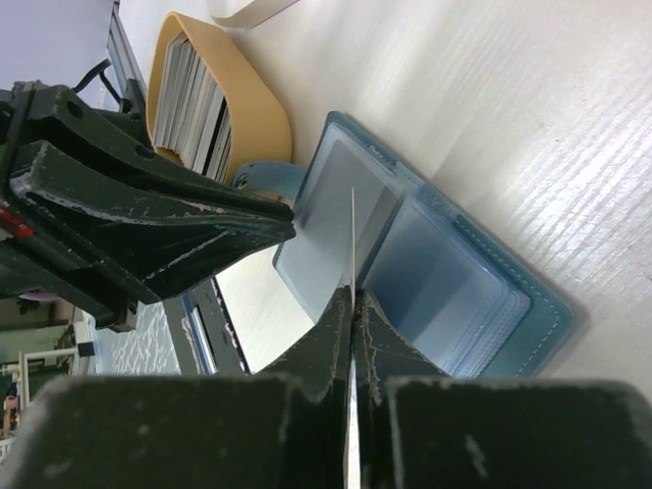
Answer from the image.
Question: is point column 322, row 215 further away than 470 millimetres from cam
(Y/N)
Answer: N

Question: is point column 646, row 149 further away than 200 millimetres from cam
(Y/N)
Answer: N

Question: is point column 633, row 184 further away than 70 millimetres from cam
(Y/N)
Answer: Y

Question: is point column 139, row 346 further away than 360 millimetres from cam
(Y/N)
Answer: Y

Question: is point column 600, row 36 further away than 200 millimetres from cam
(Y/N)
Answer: N

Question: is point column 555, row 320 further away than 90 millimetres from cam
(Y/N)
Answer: Y

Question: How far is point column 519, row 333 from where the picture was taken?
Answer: 142 millimetres

